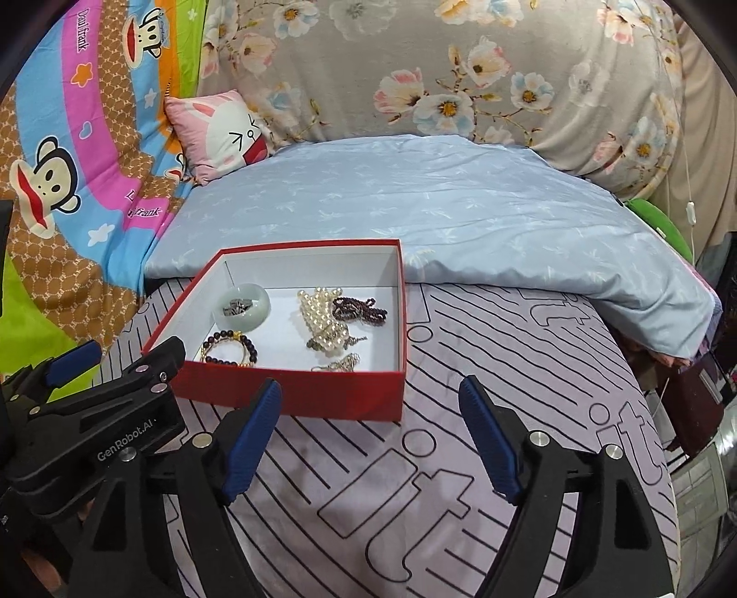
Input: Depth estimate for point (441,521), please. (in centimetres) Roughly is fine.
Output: Point (441,521) sits about 15 cm away.
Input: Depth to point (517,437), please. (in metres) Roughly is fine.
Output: I'd estimate 0.07 m.
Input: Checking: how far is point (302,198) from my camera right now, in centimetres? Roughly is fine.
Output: 51 cm.
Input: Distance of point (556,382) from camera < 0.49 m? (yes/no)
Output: Yes.
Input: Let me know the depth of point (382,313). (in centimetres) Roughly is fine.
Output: It's roughly 29 cm from the lens.
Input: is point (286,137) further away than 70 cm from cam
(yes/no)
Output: Yes.
